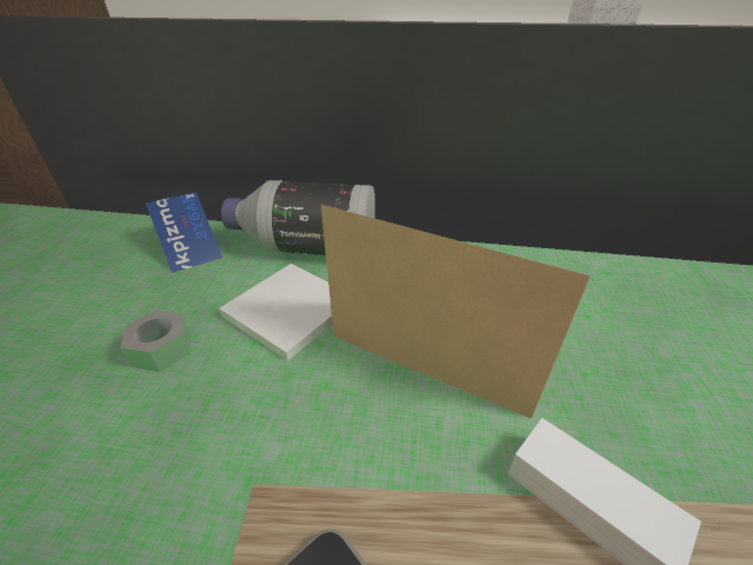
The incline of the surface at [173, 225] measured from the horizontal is 38 degrees.
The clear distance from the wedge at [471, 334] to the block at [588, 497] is 1.4 cm.
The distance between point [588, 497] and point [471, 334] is 9.5 cm.
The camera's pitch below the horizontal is 38 degrees.
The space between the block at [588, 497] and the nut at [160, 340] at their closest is 22.5 cm.
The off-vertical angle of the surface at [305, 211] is 40 degrees.
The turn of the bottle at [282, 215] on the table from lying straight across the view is 7 degrees.
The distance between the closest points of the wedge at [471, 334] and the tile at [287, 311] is 0.5 cm.
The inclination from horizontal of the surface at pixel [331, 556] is 0 degrees.
